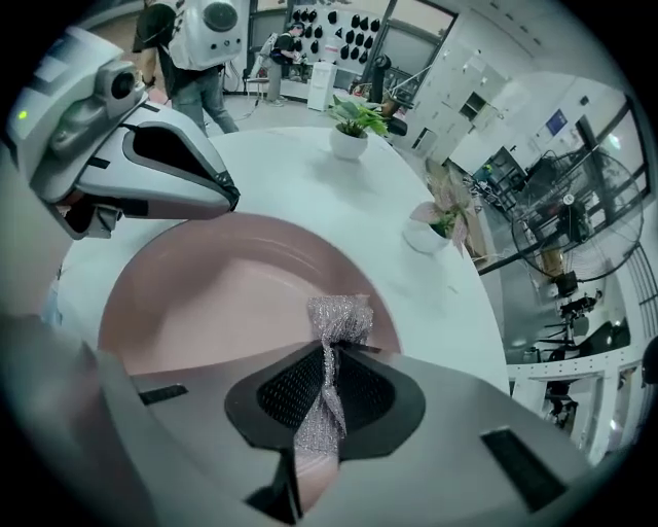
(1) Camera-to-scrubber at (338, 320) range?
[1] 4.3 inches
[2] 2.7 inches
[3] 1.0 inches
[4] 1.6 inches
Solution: [1]
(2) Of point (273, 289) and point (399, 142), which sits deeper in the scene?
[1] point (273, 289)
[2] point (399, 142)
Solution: [2]
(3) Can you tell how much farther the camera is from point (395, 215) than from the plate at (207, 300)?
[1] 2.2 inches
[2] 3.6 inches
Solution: [2]
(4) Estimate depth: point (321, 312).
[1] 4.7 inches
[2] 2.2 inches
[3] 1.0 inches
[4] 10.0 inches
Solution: [1]
